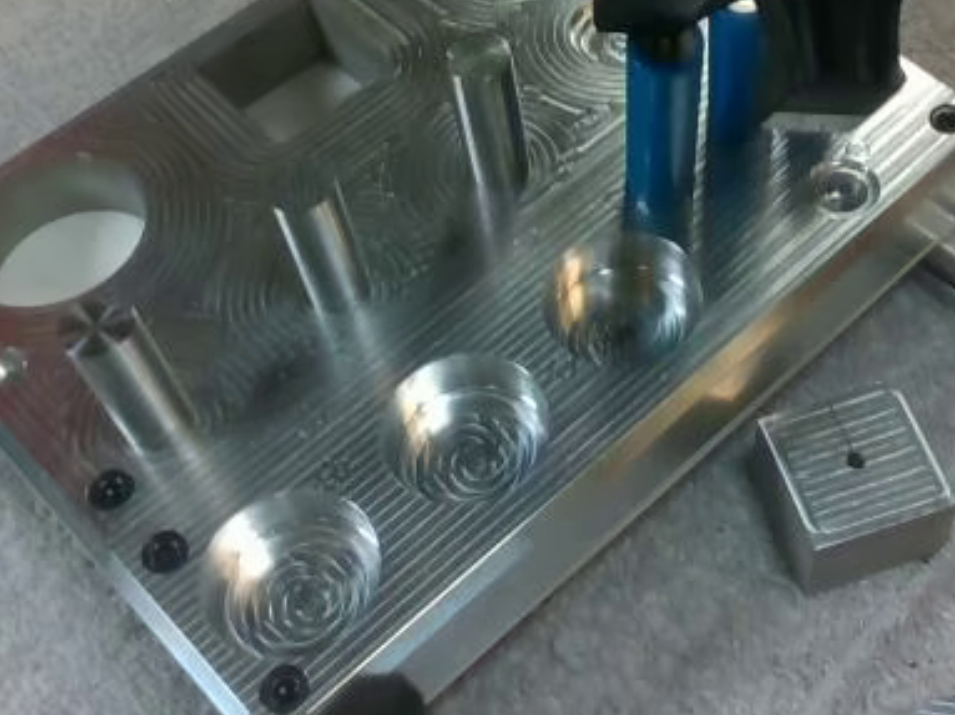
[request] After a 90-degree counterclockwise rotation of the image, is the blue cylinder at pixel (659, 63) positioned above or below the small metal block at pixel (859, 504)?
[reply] below
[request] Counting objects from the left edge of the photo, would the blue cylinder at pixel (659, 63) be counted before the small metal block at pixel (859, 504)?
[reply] yes
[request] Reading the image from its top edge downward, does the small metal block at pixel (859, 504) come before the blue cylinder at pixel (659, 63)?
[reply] no
